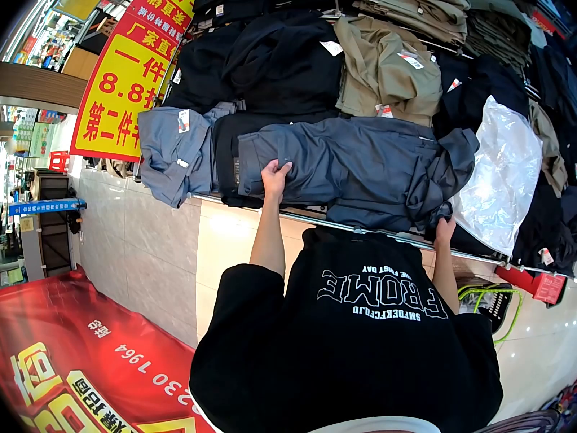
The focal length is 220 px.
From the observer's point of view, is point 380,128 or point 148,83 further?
point 148,83

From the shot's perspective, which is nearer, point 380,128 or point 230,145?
point 380,128

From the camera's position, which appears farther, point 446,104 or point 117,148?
point 117,148

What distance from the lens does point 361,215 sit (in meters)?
0.667

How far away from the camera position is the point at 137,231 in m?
1.837

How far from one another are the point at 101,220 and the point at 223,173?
8.189 ft

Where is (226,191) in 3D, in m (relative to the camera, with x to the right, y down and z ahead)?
(-0.204, -0.082, 0.713)

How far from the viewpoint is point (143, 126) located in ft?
2.325

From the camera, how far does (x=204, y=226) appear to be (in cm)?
166.9

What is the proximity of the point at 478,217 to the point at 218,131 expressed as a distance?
88.9 centimetres

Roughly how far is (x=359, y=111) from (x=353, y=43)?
234 mm

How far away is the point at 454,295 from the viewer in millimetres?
381

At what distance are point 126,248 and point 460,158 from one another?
8.912ft

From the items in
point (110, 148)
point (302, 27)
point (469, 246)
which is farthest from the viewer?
point (110, 148)

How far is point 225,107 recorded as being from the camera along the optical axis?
0.723 metres

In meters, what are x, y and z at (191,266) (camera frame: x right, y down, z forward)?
(-0.828, 0.423, 1.727)

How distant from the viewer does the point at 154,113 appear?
70.7cm

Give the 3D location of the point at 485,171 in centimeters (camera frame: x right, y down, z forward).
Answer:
(57.5, -13.5, 44.5)

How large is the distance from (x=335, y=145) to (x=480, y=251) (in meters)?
0.600

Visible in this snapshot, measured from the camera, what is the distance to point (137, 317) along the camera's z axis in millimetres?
1908

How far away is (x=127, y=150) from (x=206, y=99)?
40.4 cm

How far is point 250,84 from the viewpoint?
1.965 feet

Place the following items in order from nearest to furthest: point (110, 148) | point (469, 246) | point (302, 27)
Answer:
point (302, 27) < point (469, 246) < point (110, 148)
